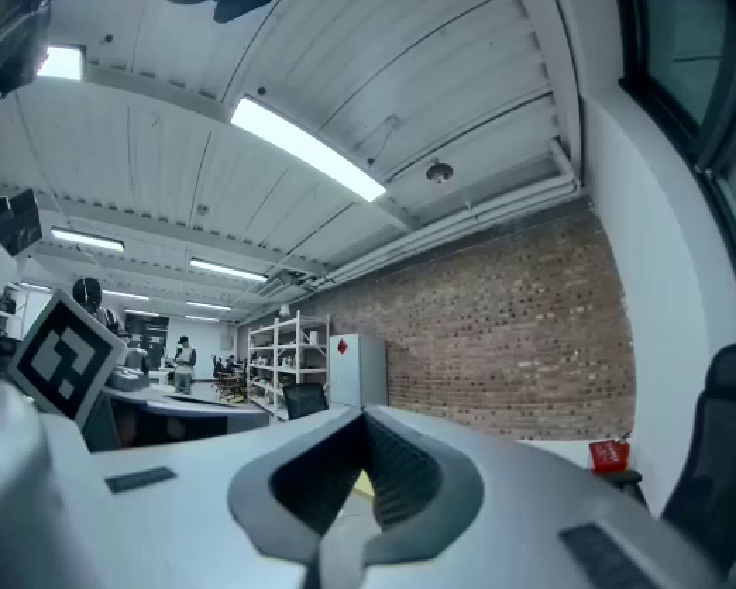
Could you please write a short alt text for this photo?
A wide-angle view from a gripper's camera shows a large indoor workspace with long ceiling lights and furniture.
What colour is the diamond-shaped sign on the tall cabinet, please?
Red
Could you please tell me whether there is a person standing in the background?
Yes, a person is standing in the background on the left side of the room.
Tell me the distance from the viewpoint to pixel (336, 250).
3.17 m
